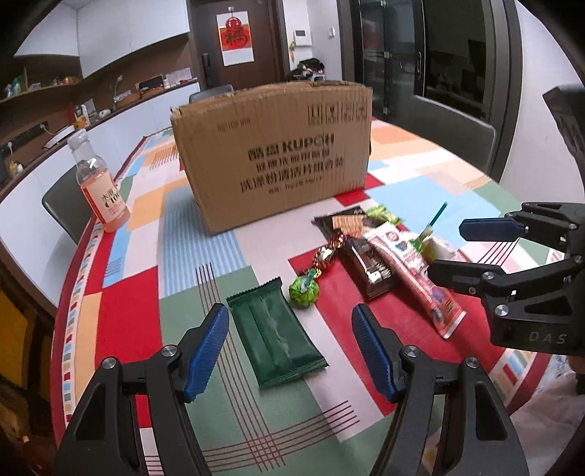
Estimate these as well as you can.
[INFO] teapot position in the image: teapot not found
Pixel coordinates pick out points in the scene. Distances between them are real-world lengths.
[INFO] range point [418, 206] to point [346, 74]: 197 cm
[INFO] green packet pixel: [276, 336]
